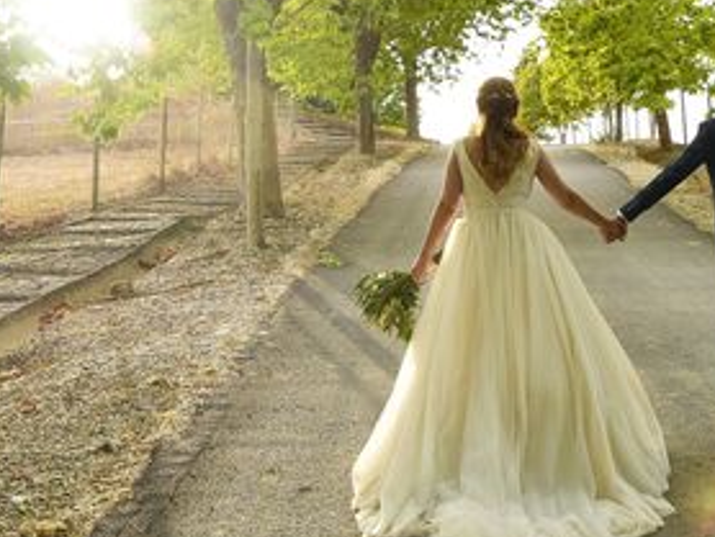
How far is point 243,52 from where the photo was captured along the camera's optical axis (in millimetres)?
16899

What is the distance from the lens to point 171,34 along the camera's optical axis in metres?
19.1

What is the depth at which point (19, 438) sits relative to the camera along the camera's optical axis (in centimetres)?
726

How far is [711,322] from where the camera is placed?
9.97 metres

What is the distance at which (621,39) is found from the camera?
17.4 metres

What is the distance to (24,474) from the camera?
6.48m

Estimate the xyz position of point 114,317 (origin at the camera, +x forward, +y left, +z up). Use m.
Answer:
(11.33, 2.48, -0.50)

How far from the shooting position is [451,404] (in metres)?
5.39

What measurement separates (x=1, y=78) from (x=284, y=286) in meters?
7.23

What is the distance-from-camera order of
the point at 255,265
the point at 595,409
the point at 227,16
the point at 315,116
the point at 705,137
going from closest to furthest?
the point at 595,409, the point at 705,137, the point at 255,265, the point at 227,16, the point at 315,116

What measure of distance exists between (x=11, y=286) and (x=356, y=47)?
709 inches

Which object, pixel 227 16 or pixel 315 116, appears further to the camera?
pixel 315 116

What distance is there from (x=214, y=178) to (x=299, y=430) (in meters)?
21.8

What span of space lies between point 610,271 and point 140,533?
8584mm

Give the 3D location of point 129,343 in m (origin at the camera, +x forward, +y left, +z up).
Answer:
(9.86, 2.02, -0.66)

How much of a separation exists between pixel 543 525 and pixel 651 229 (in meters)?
12.1

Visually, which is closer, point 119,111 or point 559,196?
point 559,196

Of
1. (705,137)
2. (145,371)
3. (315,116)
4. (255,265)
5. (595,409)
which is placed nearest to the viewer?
(595,409)

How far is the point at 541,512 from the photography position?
519cm

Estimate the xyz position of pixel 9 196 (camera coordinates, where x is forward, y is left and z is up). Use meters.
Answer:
(23.50, 7.36, 1.54)

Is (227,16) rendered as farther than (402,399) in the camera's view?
Yes

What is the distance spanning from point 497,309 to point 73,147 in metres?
40.6

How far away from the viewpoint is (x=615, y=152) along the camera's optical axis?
36.3 metres
